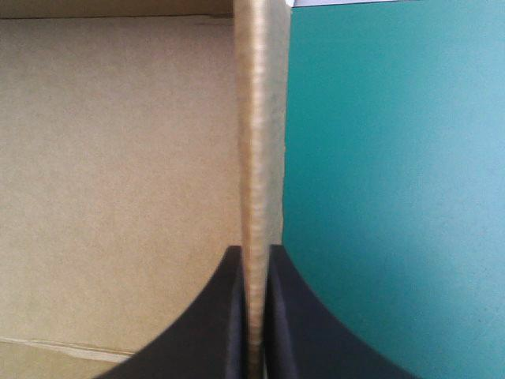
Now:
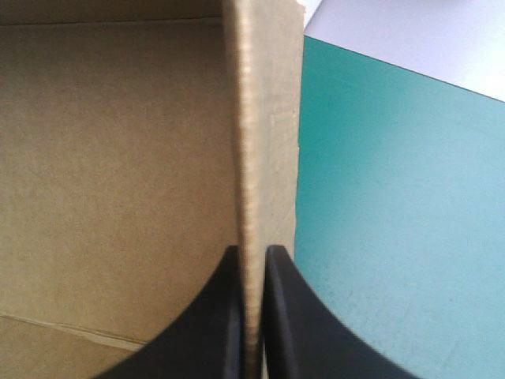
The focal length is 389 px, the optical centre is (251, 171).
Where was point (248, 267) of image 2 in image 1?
moved
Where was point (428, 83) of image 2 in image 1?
[334, 12]
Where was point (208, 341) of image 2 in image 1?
on the gripper
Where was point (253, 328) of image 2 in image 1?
moved
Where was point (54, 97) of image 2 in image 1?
out of view
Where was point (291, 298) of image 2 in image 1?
on the gripper
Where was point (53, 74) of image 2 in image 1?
out of view
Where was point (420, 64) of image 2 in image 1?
out of view
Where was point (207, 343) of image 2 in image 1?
on the gripper
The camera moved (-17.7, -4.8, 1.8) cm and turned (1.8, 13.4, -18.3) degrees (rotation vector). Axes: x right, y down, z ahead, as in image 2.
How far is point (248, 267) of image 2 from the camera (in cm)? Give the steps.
In image 1: it moved, so can't triangulate
Estimated depth: about 9.5 cm
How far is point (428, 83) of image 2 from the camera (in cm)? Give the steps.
In image 1: (334, 12)
Lens distortion: small
Corrected for the turn = (334, 12) rotated by (-1.8, -13.4, 18.3) degrees = (284, 50)
Shift in x = 284 - 428 = -144 px
Pixels from centre = 284 - 251 = 33 px
Depth = (focal length * move right - pixels from centre * move ahead) / shift = (389 * (-17.7) - 33 * 1.8) / (-144) = (-6885.3 - 59.4) / (-144) = -6944.7 / (-144) = 48.2 cm
